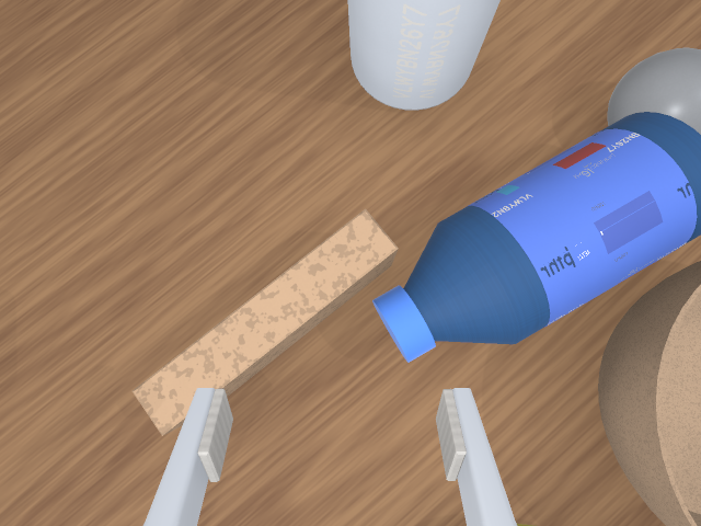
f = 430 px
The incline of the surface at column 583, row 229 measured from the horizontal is 5 degrees.
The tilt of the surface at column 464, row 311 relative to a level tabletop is 37 degrees.
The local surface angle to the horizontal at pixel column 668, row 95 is 37 degrees.
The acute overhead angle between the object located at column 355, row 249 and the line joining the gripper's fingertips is 39 degrees.
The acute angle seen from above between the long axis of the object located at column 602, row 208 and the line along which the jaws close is 30 degrees.
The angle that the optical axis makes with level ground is 81 degrees.
